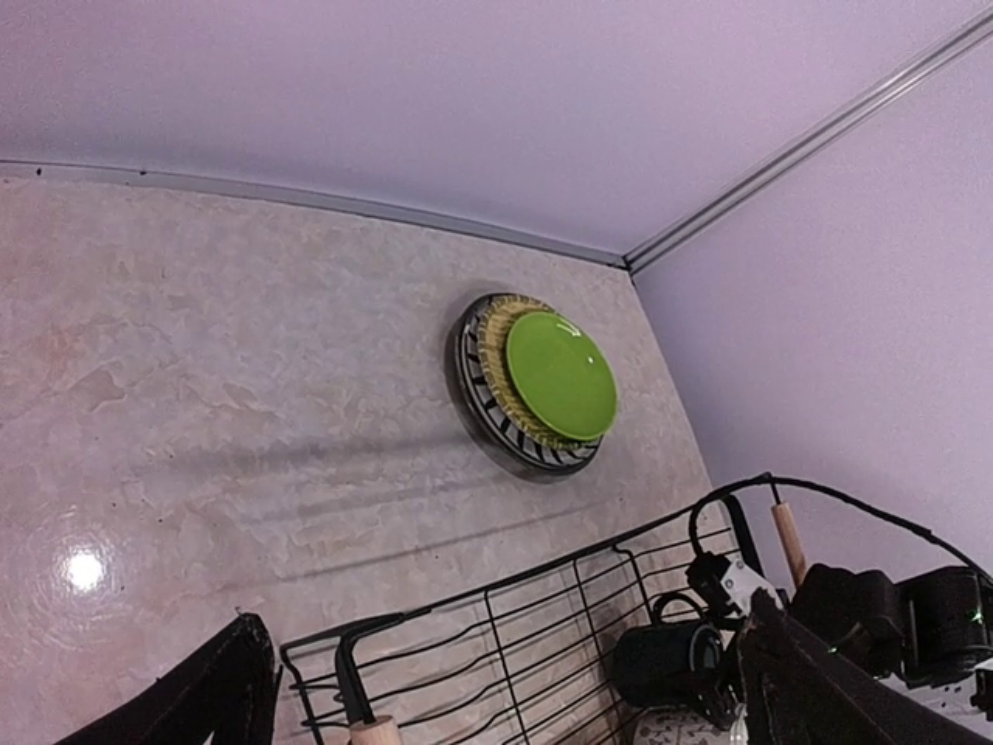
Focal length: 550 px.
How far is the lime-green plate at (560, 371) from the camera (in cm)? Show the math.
Physical span ≈ 14.9 cm
Edges: (524, 315), (598, 435)
Span in the image = √((598 - 524)² + (435 - 315)²) = 141 px
Depth = focal length × physical span / span in the image = 550 × 14.9 / 141 = 58.1 cm
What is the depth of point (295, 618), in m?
0.343
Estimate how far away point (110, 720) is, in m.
0.054
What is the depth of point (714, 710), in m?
0.369
